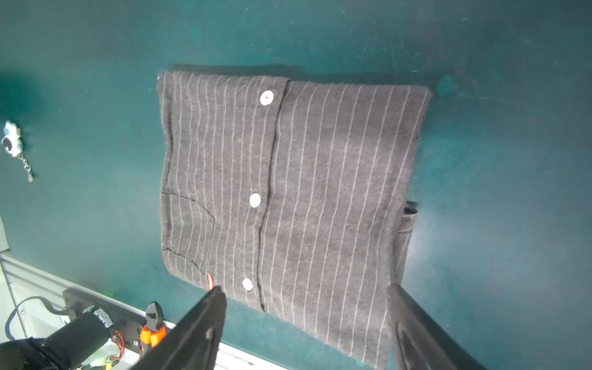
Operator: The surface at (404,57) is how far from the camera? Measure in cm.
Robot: 16.7 cm.
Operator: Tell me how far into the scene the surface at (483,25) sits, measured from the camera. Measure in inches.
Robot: 5.9 in.
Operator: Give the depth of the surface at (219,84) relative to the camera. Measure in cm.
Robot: 18.9 cm.
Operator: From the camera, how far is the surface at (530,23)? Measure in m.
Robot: 0.142 m.
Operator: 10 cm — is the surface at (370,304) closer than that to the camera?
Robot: No.
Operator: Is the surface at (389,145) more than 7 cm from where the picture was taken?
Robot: Yes.
